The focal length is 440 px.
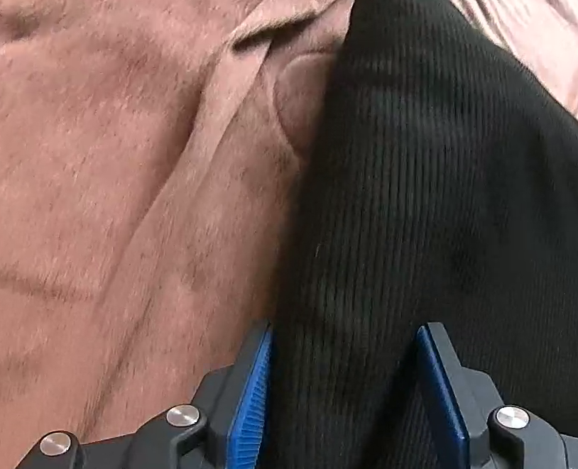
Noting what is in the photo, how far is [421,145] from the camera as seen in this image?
120 millimetres

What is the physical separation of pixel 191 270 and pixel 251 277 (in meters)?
0.019

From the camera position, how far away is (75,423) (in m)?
0.099

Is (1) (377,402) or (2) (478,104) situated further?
(2) (478,104)

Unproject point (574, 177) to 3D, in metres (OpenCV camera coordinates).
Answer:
(0.116, -0.023, 0.149)

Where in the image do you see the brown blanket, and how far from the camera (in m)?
[20, 97], 0.107 m

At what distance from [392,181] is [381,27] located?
0.196ft

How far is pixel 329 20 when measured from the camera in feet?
0.543

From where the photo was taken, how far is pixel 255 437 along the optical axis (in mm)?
88

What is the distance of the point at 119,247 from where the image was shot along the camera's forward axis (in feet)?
0.374

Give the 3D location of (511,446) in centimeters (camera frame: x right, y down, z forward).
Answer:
(3.9, 4.0, 6.5)

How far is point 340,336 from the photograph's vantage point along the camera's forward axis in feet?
0.339

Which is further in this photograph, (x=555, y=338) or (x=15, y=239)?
(x=555, y=338)

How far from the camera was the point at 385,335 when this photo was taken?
4.19 inches

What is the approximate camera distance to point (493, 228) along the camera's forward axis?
0.131 metres

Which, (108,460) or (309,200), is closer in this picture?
(108,460)

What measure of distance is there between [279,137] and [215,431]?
0.327 ft

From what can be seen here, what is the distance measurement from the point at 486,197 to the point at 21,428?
6.08 inches
